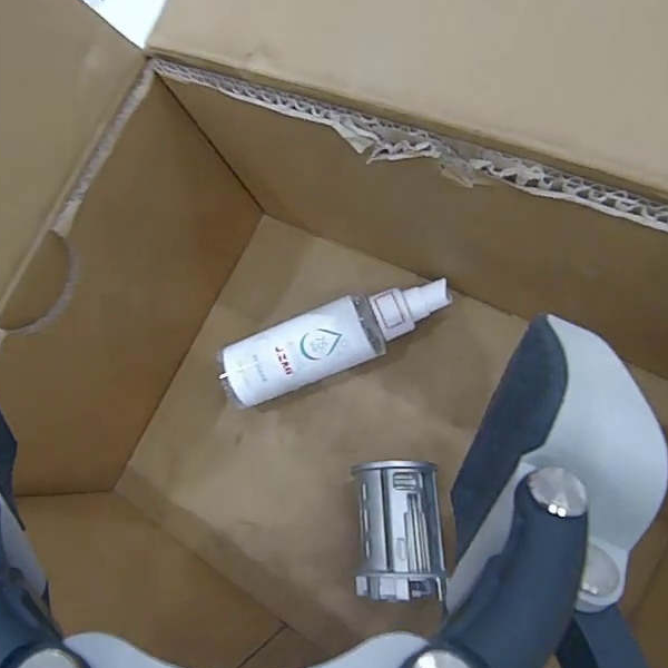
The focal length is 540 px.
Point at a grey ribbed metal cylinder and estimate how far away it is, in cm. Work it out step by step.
Location: (401, 532)
Edges: (361, 532), (441, 530)
Apparent size = √((441 - 361)² + (532 - 530)²) = 80 px
Real size ≈ 3.8 cm
Depth = focal length × real size / apparent size = 540 × 3.8 / 80 = 25.6 cm
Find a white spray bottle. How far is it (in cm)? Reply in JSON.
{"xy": [335, 344], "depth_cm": 30.1}
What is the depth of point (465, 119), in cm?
17.9
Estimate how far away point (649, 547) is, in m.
0.257
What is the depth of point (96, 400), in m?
0.306
